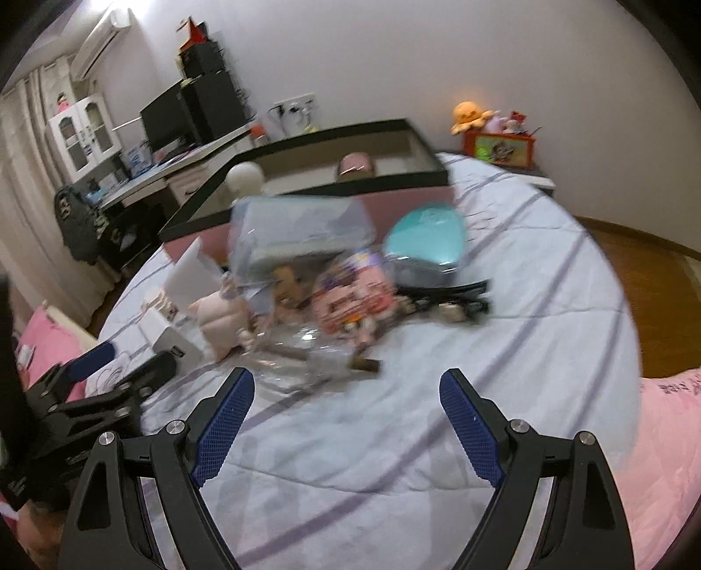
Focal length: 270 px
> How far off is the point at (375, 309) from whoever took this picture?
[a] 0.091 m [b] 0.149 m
b
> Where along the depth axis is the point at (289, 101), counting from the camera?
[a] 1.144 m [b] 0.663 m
a
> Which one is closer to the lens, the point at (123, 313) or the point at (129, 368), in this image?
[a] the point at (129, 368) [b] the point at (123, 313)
a
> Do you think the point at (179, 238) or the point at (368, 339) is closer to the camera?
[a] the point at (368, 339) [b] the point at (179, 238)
a
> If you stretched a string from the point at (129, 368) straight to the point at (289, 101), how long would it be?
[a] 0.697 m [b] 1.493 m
b
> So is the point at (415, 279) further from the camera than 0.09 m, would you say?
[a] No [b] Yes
b
